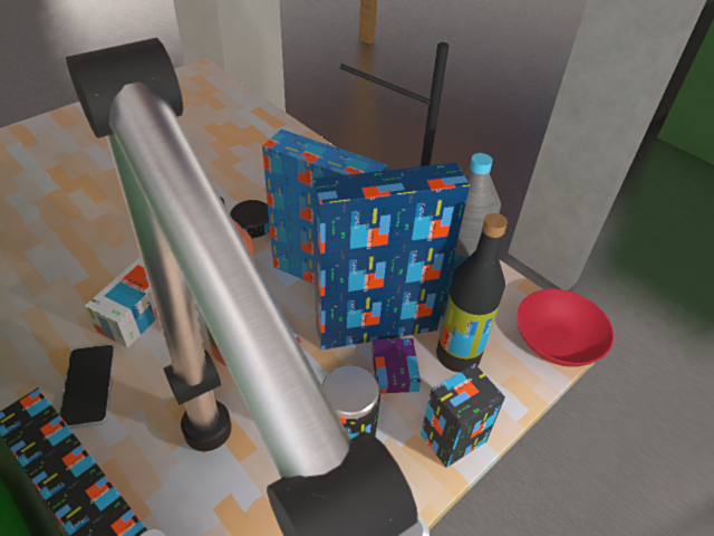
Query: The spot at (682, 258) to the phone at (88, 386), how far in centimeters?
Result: 233.9 cm
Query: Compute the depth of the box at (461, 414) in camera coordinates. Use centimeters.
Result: 76.7 cm
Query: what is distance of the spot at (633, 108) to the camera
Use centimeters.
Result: 172.3 cm
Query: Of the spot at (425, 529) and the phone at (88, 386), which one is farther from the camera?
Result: The phone at (88, 386)
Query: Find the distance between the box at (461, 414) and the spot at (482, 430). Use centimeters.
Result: 8.4 cm
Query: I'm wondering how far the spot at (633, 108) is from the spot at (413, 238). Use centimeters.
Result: 122.2 cm
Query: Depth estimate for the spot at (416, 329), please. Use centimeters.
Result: 100.6 cm
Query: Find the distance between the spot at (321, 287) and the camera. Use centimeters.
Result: 87.1 cm
